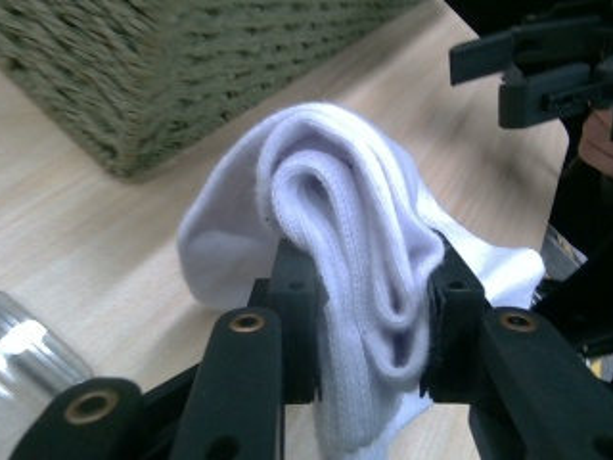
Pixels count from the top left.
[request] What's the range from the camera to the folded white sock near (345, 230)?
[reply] ~8.5 centimeters
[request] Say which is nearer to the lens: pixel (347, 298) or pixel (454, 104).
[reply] pixel (347, 298)
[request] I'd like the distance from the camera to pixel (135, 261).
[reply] ~15.6 centimeters
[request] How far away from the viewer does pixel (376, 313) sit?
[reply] ~8.3 centimeters
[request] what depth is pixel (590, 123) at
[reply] ~24.9 centimeters
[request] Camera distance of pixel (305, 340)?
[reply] ~7.6 centimeters
